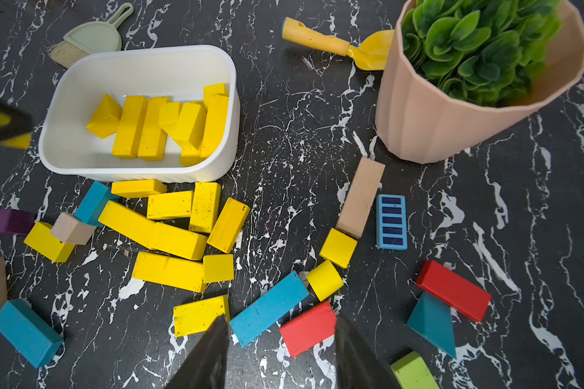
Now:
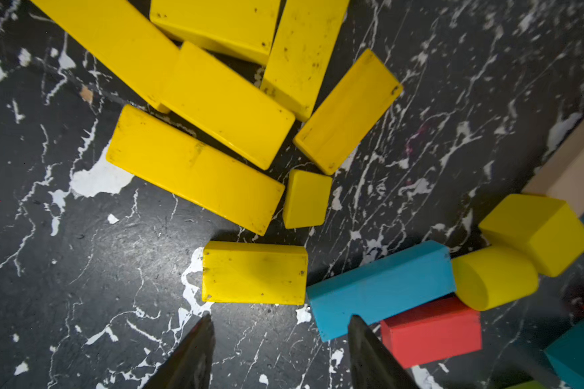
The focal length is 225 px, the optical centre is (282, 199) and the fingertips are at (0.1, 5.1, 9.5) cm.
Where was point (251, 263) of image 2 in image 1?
[196, 308]
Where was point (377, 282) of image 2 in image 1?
[262, 301]
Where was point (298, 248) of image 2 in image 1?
[221, 295]
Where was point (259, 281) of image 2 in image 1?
[201, 317]
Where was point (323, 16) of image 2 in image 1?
[208, 193]
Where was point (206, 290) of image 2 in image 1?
[176, 330]
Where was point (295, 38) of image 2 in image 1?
[198, 205]
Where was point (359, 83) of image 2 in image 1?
[228, 211]
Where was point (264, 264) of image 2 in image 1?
[202, 306]
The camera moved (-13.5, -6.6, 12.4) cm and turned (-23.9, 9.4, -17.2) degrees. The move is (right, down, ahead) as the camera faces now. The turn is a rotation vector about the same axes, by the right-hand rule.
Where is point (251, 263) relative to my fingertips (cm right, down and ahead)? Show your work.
Same point in image 1: (196, 308)
Lens distortion: small
Without the rotation = (196, 308) rotated by (23.9, -9.4, 17.2) degrees = (145, 177)
Disparity in x = 145 − 251 = -106 px
Pixels from centre = 145 − 282 = -137 px
Depth = (focal length × move right − pixels from centre × move ahead) / disparity = (225 × (-13.5) − (-137) × 12.4) / (-106) = (-3037.5 − (-1698.8)) / (-106) = -1338.7 / (-106) = 12.6 cm
Right of the camera ≈ -1.7 cm
Down from the camera ≈ 3.3 cm
From the fingertips = (right, down, depth) − fingertips = (-1.7, 3.3, 12.6) − (0.1, 5.1, 9.5) = (-1.8, -1.8, 3.1) cm
If I closed now, would that point be between the fingertips? no
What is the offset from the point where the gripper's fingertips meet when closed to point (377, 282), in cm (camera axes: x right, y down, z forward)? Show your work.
Same point in image 1: (262, 301)
Lens distortion: small
Without the rotation = (262, 301) rotated by (23.9, -9.4, 17.2) degrees = (213, 189)
Disparity in x = 213 − 377 = -164 px
Pixels from centre = 213 − 282 = -69 px
Depth = (focal length × move right − pixels from centre × move ahead) / disparity = (225 × (-13.5) − (-69) × 12.4) / (-164) = (-3037.5 − (-855.6)) / (-164) = -2181.9 / (-164) = 13.3 cm
Right of the camera ≈ 5.6 cm
Down from the camera ≈ 4.6 cm
From the fingertips = (right, down, depth) − fingertips = (5.6, 4.6, 13.3) − (0.1, 5.1, 9.5) = (5.5, -0.5, 3.8) cm
If I closed now, would that point be between the fingertips? no
